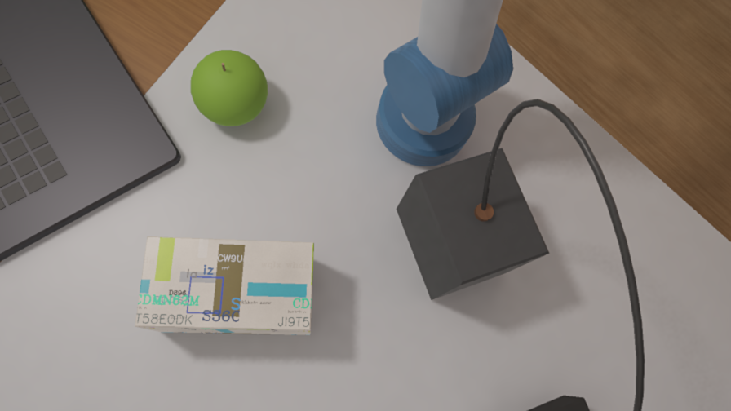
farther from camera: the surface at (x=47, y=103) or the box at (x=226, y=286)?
The surface at (x=47, y=103), by depth.
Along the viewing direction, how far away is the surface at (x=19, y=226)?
Approximately 464 mm.
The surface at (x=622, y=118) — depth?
Looks like 758 mm.
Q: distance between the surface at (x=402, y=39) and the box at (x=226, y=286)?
About 330 mm apart.
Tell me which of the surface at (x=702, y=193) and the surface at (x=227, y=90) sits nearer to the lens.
The surface at (x=227, y=90) is the nearer one.
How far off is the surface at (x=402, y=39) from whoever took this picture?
It's about 574 mm away.
